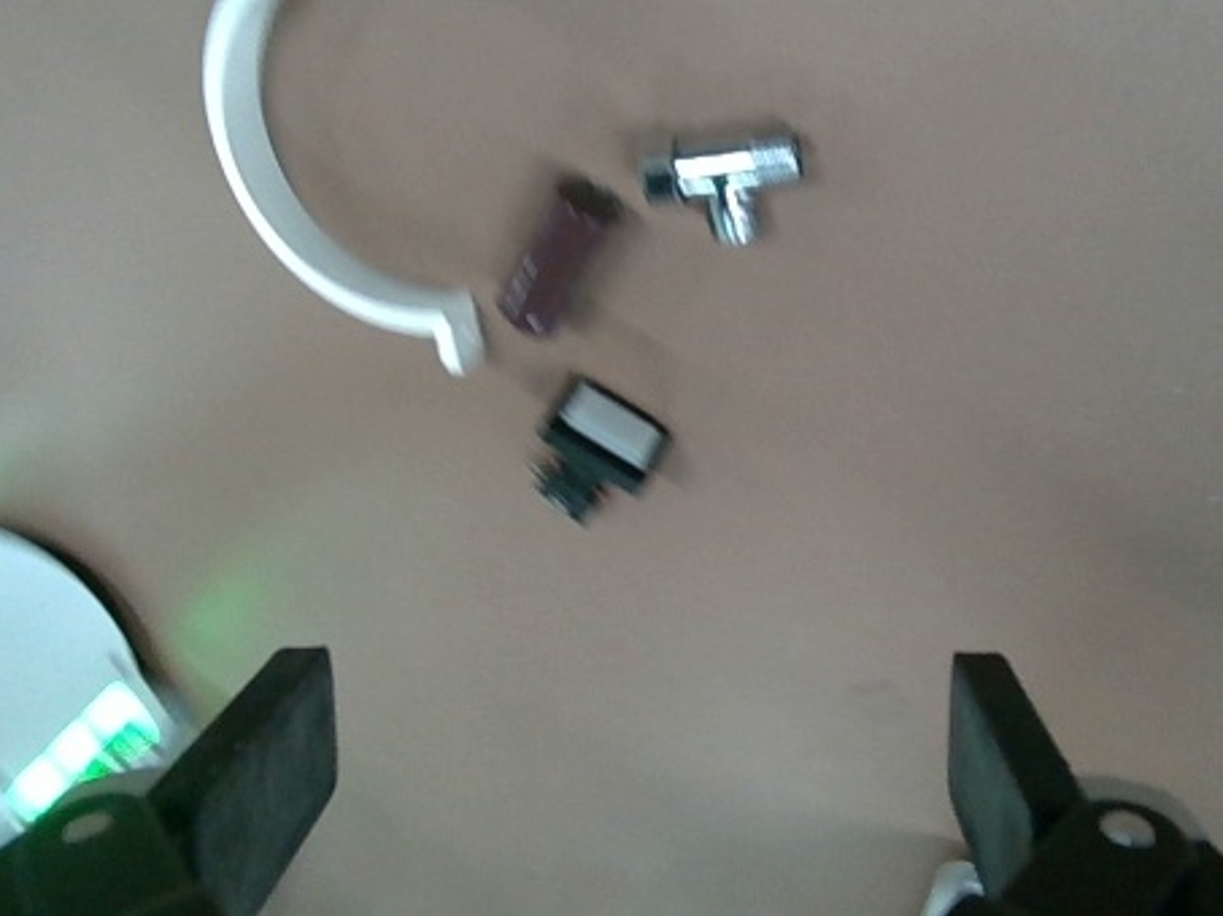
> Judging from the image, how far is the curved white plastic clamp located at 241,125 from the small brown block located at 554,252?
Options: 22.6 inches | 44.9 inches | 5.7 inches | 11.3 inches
5.7 inches
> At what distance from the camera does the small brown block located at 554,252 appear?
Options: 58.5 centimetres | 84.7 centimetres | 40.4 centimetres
40.4 centimetres
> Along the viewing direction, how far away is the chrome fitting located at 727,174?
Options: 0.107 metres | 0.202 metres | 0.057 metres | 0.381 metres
0.381 metres
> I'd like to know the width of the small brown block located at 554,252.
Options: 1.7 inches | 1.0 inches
1.0 inches
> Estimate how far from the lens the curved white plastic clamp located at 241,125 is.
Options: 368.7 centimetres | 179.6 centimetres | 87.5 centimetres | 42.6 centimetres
42.6 centimetres
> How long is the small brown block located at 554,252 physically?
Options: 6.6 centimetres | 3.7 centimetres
6.6 centimetres
